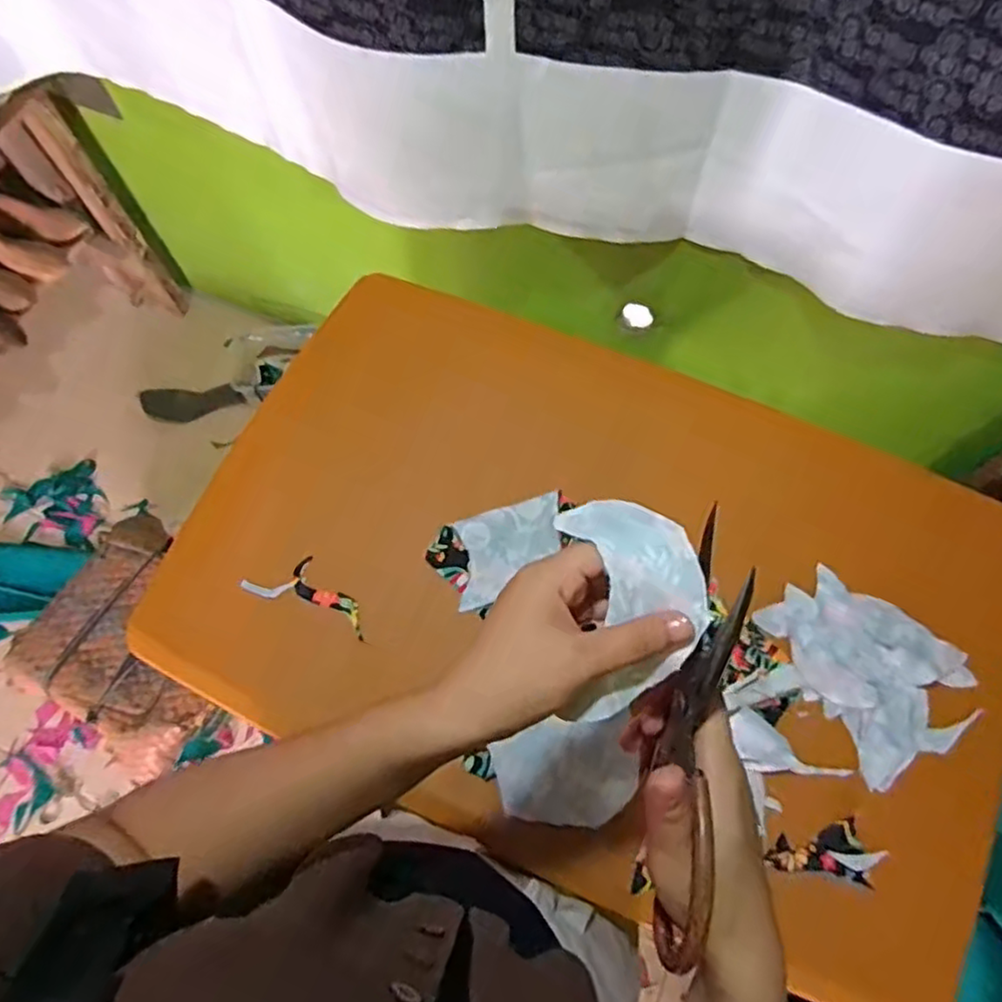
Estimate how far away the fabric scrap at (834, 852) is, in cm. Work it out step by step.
Edge pixels: (776, 837), (886, 858)
Physical size ≈ 9.1 cm
Size in pixels = √((886 − 776)² + (858 − 837)²) = 112 px
Focal length ≈ 670 px
Depth = focal length × physical size ÷ size in pixels = 670 × 9.1 ÷ 112 = 54.4 cm
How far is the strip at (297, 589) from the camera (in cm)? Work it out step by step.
Edge pixels: (239, 585), (364, 638)
Physical size ≈ 12.5 cm
Size in pixels = √((364 − 239)² + (638 − 585)²) = 136 px
Depth = focal length × physical size ÷ size in pixels = 670 × 12.5 ÷ 136 = 61.6 cm
